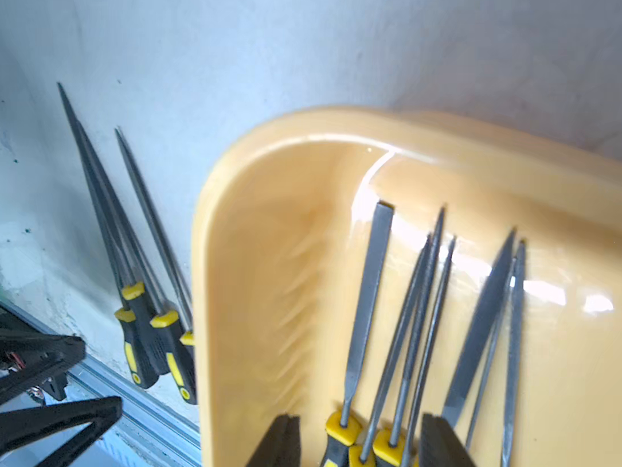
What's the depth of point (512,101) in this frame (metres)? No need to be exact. Approx. 0.11 metres
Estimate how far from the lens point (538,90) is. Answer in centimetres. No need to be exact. Approx. 10 centimetres
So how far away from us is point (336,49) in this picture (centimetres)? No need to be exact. Approx. 13 centimetres
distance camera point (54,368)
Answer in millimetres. Approx. 279 millimetres
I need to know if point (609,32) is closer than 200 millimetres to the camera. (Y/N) Y
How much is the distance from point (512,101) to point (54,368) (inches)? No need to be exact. Approx. 12 inches
